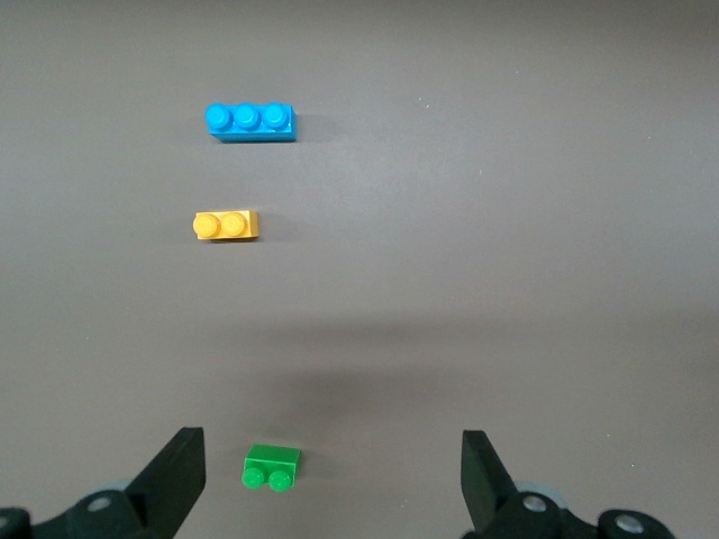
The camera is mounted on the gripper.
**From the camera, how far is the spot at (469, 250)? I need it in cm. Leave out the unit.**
54.0

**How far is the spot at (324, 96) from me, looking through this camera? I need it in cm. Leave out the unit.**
52.4

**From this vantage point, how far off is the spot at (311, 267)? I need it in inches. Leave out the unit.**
21.3

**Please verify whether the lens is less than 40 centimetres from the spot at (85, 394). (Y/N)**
N.

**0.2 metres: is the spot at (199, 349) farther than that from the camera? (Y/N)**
Y.

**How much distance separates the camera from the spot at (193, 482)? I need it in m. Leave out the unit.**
0.147

